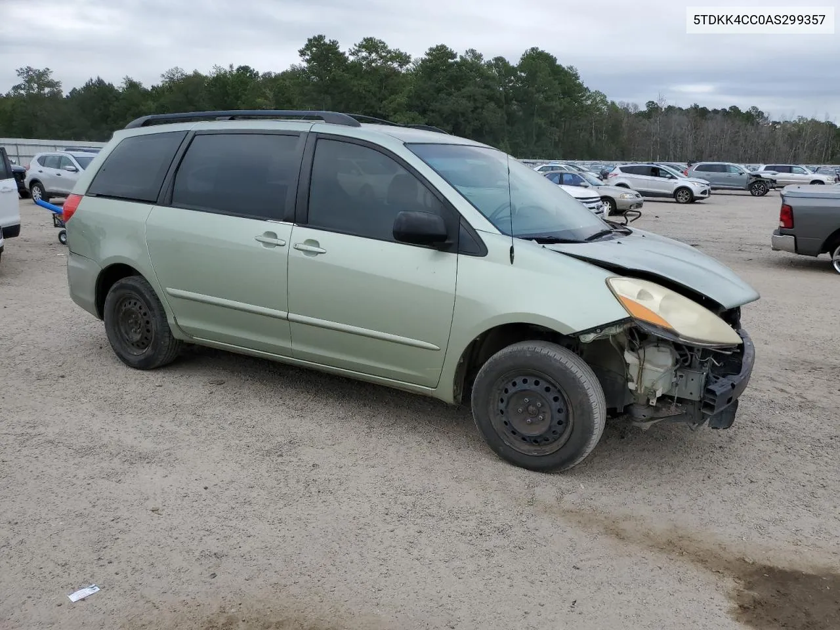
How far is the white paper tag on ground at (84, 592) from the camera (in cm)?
299.4
